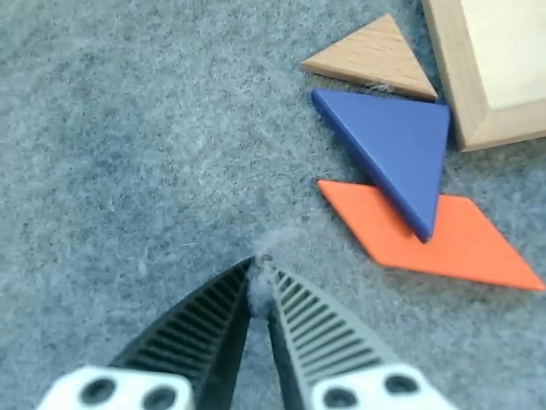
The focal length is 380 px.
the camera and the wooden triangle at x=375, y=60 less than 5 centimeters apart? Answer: No
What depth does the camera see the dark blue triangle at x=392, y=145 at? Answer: 12.3 centimeters
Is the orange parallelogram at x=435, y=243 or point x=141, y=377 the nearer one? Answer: Point x=141, y=377
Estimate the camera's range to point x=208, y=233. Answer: 14.8 centimeters
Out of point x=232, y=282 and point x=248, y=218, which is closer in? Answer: Point x=232, y=282
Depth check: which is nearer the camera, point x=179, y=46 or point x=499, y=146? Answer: Point x=499, y=146
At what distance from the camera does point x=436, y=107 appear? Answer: 12.6 centimeters
